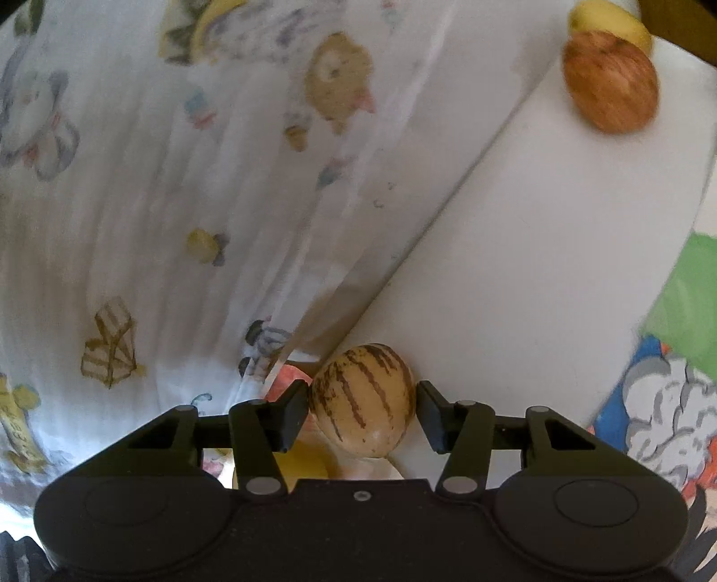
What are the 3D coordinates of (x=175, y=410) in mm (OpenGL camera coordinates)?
(-53, -29, -81)

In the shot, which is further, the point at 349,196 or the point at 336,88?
the point at 349,196

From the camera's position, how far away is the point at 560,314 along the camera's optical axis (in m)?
0.139

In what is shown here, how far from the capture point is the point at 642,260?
119 mm

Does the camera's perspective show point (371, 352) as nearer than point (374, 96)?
No

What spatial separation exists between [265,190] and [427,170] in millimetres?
107

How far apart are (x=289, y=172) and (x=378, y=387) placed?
84 millimetres

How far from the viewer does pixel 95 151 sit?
2.75 inches

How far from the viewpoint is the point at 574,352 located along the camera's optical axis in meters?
0.130

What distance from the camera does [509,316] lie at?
0.154 meters

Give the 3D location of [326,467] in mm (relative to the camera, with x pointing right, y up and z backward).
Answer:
(-21, -92, -178)

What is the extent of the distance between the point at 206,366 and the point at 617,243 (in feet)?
0.669

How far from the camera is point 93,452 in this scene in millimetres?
101

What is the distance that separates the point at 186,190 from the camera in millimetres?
91

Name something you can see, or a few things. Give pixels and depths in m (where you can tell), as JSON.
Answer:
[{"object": "yellow fruit", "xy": [609, 22]}, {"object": "white board", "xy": [537, 250], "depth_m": 0.154}, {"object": "red-orange apple", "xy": [609, 83]}]

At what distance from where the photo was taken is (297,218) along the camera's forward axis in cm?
11.4

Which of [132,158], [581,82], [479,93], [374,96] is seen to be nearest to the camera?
[132,158]

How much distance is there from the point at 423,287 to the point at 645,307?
0.121 m
